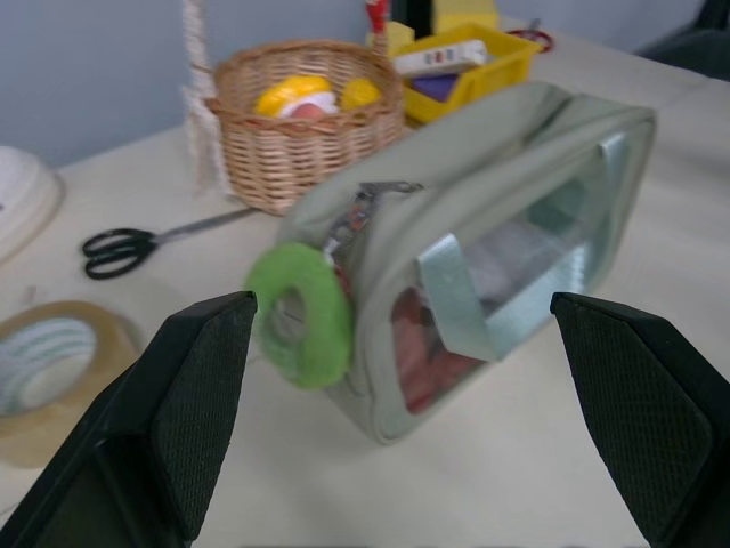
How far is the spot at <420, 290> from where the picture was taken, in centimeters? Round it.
From the lens, the spot at <420, 290> is about 21 centimeters away.
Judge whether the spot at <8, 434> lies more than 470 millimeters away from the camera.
no
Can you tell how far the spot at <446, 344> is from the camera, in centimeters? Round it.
The camera sees the spot at <446, 344> at a depth of 23 centimeters.
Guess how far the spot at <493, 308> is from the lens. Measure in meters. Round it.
The spot at <493, 308> is at a depth of 0.27 meters.
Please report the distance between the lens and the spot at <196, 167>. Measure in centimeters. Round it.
From the viewpoint of this photo, the spot at <196, 167> is 43 centimeters away.
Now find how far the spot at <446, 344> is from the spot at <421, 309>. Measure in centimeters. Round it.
The vector from the spot at <421, 309> to the spot at <446, 344> has a length of 2 centimeters.
